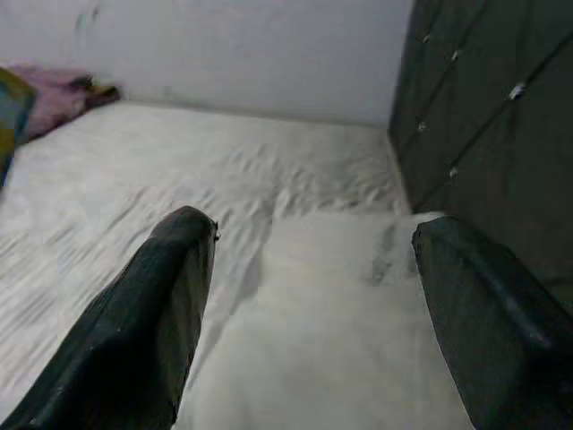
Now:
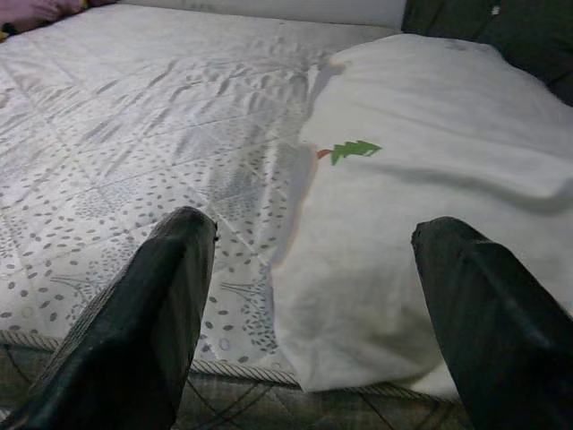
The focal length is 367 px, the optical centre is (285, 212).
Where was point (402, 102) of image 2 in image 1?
[274, 405]
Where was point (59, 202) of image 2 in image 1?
out of view
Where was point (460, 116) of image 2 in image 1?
out of view
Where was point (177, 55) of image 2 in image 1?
[150, 179]
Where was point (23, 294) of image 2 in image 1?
out of view
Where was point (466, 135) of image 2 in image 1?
out of view
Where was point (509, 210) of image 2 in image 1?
out of view
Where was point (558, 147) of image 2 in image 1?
out of view
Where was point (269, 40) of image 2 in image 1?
[249, 152]
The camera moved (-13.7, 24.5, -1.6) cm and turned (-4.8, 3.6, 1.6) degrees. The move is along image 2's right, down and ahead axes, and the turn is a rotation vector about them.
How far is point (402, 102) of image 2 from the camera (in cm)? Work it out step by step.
In image 1: (274, 405)
Lens distortion: small
With the camera's turn undone = (274, 405) rotated by (4.8, -3.6, -1.6) degrees = (257, 368)
Parallax in y = 368 - 102 = 266 px
Pixels from centre = 368 - 212 = 156 px
Depth = (focal length × move down - pixels from centre × move ahead) / parallax = (367 × 24.5 - 156 × (-1.6)) / 266 = (8991.5 - (-249.6)) / 266 = 9241.1 / 266 = 34.7 cm
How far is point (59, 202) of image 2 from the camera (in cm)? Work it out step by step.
In image 1: out of view, so can't triangulate
Depth ≈ 44.1 cm
